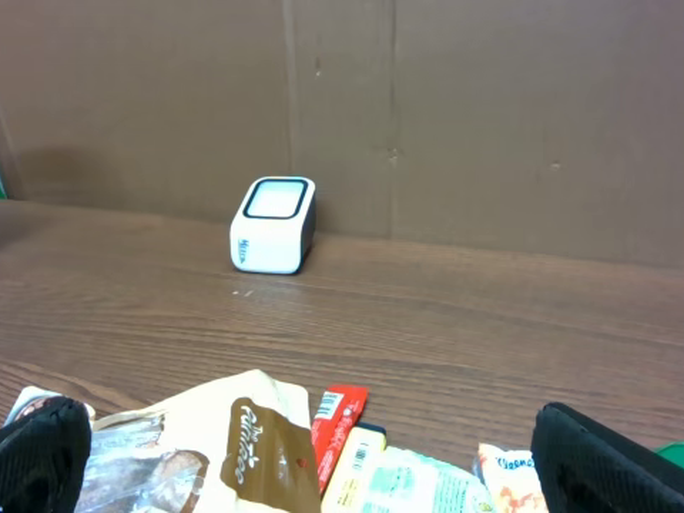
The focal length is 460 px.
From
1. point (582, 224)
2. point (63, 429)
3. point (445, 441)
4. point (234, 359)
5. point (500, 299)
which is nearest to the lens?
point (63, 429)

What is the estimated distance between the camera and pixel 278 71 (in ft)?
2.010

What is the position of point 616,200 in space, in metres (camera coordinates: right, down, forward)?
(0.310, -0.064, 0.541)

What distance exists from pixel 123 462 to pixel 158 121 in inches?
22.66

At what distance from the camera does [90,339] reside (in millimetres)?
442

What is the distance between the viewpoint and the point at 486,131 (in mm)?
556

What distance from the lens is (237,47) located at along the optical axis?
61.8cm

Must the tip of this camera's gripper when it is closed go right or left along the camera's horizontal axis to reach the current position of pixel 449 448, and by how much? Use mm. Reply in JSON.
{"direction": "right", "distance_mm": 79}

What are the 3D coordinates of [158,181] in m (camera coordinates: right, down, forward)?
(-0.310, -0.127, 0.763)

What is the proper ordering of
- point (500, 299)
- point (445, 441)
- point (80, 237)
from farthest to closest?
1. point (80, 237)
2. point (500, 299)
3. point (445, 441)

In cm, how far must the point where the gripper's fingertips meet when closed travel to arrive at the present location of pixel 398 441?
25.3

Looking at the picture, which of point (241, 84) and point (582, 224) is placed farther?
point (241, 84)

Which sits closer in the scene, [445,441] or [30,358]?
[445,441]

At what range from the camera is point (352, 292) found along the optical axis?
0.516 meters

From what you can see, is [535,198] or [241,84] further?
[241,84]

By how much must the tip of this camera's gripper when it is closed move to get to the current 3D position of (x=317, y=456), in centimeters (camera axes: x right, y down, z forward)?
(-1.0, 9.5, 20.4)

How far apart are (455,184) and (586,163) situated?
0.478 ft

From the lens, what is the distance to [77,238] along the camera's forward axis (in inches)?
26.97

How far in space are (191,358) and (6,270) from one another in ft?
1.205

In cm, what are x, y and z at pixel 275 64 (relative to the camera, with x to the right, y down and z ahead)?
(-8.9, -25.5, 60.9)

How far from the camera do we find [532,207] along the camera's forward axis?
57.6cm

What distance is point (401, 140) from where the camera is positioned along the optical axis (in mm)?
594

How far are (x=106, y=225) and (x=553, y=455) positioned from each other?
779 millimetres

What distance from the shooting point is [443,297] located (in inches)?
19.89

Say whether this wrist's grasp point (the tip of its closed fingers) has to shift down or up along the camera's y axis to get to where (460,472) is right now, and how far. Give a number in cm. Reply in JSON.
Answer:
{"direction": "down", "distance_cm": 9.0}

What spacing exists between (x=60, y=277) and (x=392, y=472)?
19.71 inches

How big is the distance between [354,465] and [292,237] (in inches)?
11.71
